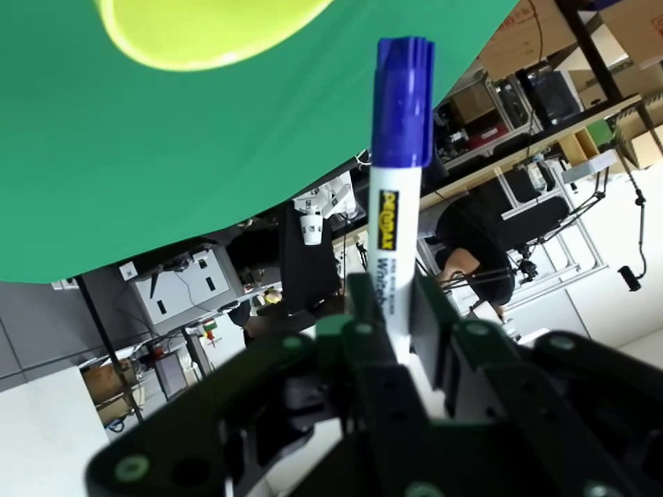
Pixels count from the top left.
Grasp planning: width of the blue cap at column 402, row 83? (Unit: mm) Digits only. 16
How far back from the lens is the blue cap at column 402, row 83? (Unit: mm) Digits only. 144
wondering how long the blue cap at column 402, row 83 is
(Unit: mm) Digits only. 36
